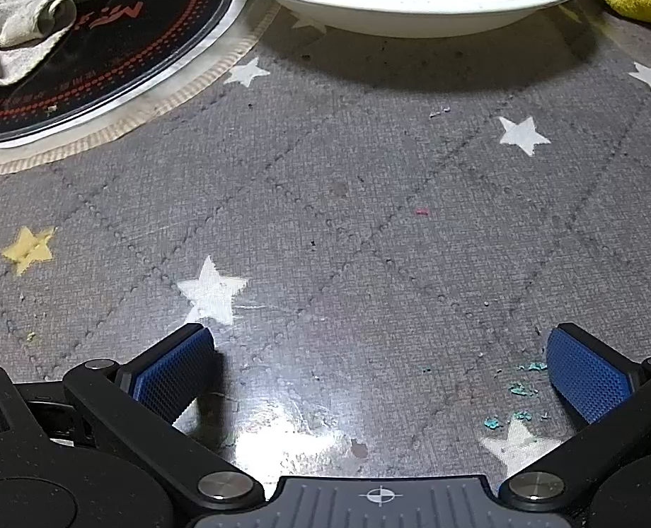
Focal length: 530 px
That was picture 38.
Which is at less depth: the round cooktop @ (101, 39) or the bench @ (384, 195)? the bench
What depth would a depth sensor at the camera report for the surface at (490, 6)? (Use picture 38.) around 8 inches
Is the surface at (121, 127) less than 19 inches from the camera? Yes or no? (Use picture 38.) yes
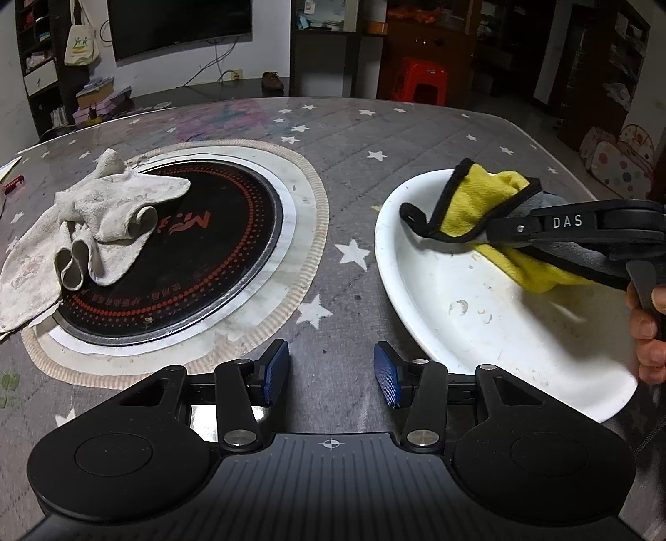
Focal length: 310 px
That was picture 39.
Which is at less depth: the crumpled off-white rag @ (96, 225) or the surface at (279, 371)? the surface at (279, 371)
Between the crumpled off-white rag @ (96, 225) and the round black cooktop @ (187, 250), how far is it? around 4 inches
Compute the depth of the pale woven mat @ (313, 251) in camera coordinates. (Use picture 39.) around 9 inches
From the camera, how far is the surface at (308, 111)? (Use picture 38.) around 9 inches
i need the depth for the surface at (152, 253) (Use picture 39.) around 9 inches
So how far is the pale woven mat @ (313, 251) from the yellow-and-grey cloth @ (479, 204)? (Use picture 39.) around 5 inches
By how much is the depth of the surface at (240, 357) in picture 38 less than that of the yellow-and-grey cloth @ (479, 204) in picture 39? 2 inches
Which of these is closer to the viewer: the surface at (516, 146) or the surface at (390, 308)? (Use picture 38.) the surface at (390, 308)
